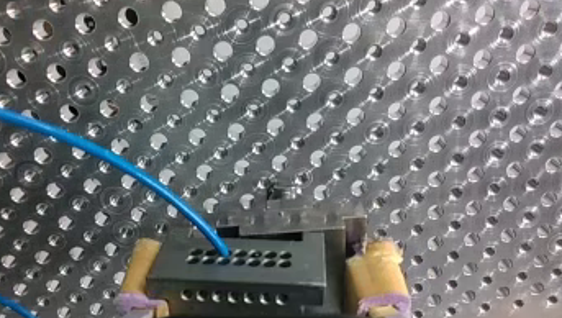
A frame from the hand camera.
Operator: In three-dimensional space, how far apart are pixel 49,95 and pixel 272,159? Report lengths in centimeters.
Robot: 11.4
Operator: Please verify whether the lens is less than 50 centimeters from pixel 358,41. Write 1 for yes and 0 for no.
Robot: 1
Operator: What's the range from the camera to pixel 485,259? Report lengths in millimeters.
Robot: 288
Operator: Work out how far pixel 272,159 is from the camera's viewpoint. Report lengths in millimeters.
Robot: 257
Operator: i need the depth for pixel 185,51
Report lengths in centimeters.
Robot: 23.6
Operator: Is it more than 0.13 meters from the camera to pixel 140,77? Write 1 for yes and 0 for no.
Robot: 1
